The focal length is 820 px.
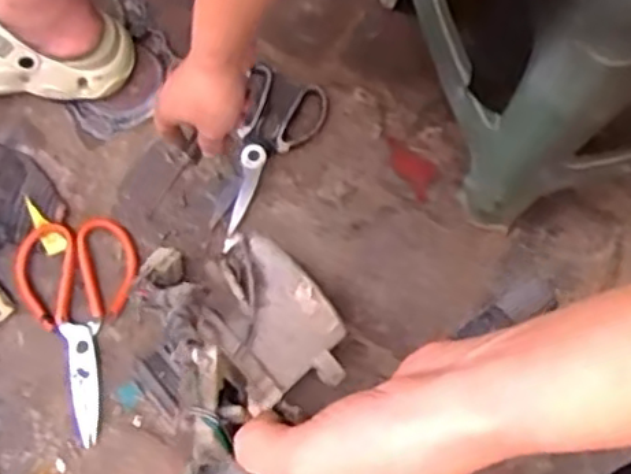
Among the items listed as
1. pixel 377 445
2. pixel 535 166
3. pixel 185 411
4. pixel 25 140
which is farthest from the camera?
pixel 25 140

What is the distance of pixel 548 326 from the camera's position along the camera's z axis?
1.054ft

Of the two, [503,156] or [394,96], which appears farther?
[394,96]

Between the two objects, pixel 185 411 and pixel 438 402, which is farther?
pixel 185 411

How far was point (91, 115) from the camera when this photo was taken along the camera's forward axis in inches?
31.81

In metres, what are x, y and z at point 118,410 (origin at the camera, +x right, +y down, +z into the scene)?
(-0.175, 0.152, 0.731)

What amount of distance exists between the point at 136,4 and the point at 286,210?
281 mm

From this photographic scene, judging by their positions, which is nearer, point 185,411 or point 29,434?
point 185,411

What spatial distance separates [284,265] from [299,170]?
162mm

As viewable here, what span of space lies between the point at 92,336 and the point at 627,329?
54.3 centimetres

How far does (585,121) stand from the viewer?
0.644 meters

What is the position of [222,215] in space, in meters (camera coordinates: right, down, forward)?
(-0.090, -0.021, 0.787)

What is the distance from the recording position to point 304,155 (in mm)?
820

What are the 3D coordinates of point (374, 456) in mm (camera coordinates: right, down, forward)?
(21, 80, 311)

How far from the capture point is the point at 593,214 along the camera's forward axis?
2.797ft

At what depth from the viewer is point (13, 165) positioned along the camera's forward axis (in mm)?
784

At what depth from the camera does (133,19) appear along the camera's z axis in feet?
2.781

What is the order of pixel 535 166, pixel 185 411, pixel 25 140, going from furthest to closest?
pixel 25 140 > pixel 535 166 > pixel 185 411

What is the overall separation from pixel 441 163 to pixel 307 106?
5.94 inches

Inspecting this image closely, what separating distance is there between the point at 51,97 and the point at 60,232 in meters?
0.143

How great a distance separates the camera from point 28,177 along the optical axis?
0.772m

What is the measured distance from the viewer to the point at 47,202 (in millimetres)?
765

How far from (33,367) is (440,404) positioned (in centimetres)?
52.1
